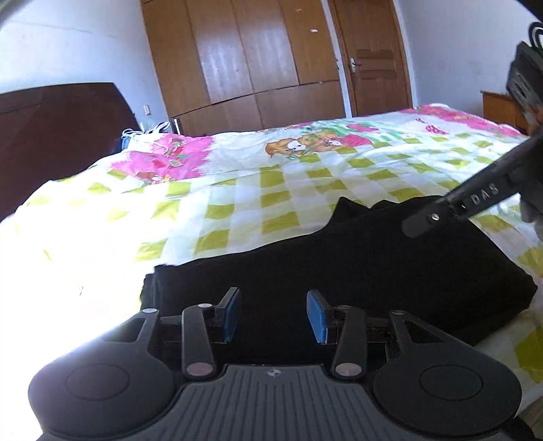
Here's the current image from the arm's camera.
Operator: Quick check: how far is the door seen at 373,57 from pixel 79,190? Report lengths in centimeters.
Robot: 316.7
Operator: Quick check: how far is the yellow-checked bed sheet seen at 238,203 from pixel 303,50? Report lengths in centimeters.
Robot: 218.3
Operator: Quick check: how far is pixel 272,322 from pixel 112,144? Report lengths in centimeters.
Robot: 121.0
